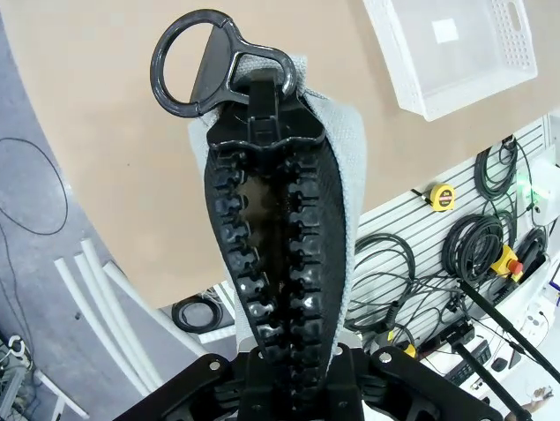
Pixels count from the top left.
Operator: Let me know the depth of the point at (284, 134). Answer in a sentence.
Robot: The depth is 9.5 cm.
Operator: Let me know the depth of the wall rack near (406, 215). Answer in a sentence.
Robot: The depth is 66.7 cm.
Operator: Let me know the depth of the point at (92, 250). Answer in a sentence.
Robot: The depth is 126.5 cm.
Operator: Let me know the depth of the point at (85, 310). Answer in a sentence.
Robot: The depth is 135.6 cm.
